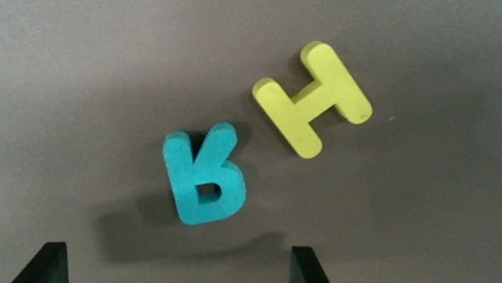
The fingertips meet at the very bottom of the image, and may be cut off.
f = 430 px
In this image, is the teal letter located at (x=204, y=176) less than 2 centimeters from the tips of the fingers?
no
